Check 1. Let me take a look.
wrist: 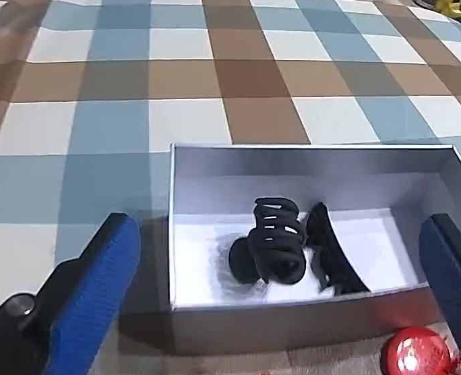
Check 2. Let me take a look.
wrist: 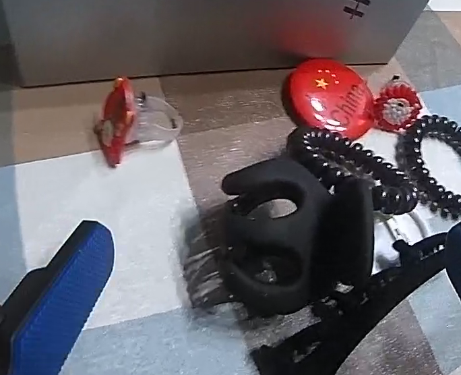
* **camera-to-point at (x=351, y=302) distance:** 5.1 in
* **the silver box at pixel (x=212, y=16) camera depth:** 5.8 in
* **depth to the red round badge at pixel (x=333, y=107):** 6.8 in
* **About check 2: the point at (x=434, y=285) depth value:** 5.9 in
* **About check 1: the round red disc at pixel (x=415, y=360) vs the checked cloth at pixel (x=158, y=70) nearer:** the round red disc
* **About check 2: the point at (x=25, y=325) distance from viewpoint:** 2.9 in
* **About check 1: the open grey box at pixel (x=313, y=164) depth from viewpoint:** 9.6 in
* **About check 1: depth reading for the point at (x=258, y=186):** 10.0 in
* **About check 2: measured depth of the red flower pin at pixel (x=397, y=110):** 6.8 in
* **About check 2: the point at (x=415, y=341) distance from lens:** 5.5 in
